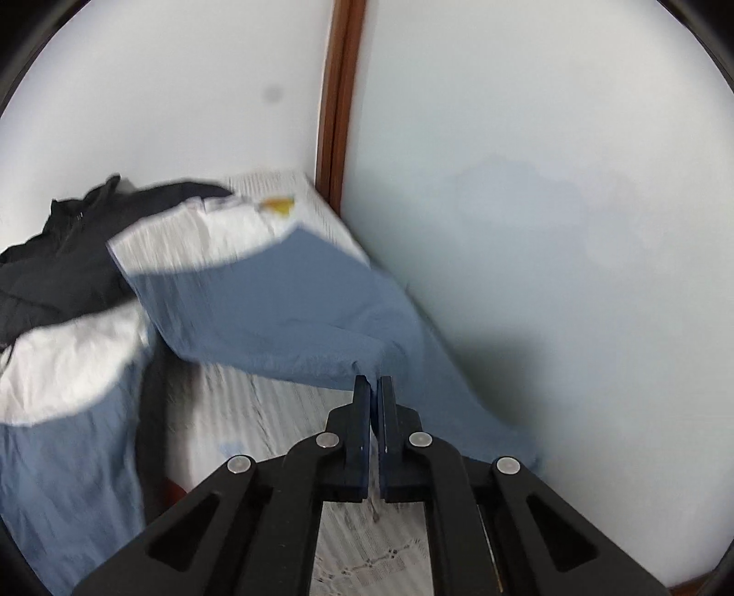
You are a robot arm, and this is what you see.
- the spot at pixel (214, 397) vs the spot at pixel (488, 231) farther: The spot at pixel (488, 231).
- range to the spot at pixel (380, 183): 39 cm.
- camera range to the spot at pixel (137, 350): 15 cm.
